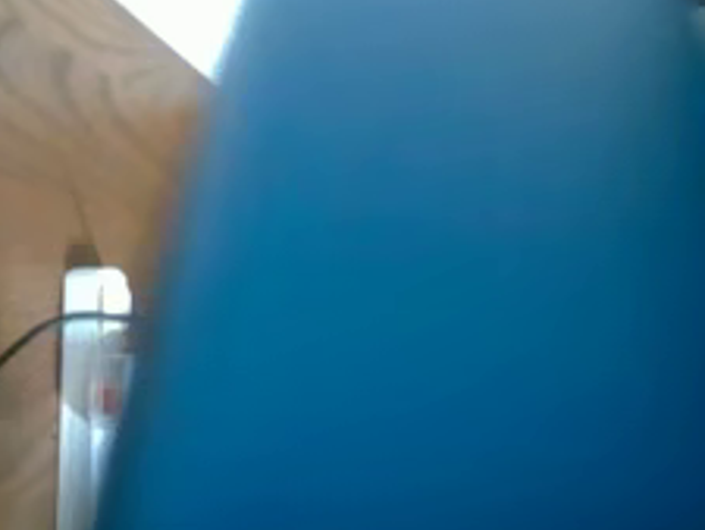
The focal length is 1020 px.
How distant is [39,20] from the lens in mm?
665

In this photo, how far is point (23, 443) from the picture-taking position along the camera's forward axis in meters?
0.642

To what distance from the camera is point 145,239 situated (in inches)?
33.93

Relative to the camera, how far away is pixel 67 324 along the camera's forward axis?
0.688 m

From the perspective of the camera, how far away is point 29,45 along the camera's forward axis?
2.148 feet

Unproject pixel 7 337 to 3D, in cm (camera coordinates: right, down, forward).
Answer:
(-20.6, 4.2, 62.4)

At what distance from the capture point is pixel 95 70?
29.88 inches

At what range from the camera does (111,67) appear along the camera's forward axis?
2.582ft

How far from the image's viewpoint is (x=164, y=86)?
91.2cm

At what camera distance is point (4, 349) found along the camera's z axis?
62.0cm

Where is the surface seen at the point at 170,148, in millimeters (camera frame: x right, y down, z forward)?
(-163, -106, 929)
